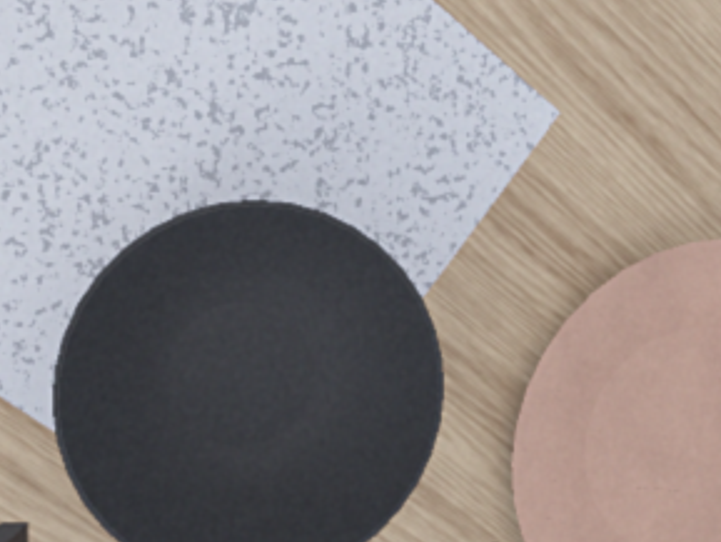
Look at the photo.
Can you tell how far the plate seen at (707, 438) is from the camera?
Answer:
about 48.2 centimetres
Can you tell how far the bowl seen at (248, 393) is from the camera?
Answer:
about 40.6 centimetres
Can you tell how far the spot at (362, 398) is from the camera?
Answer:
about 40.9 centimetres
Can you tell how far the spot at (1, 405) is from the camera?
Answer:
about 37.9 centimetres
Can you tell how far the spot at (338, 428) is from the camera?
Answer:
about 41.2 centimetres
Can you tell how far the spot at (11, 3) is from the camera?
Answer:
about 36.3 centimetres
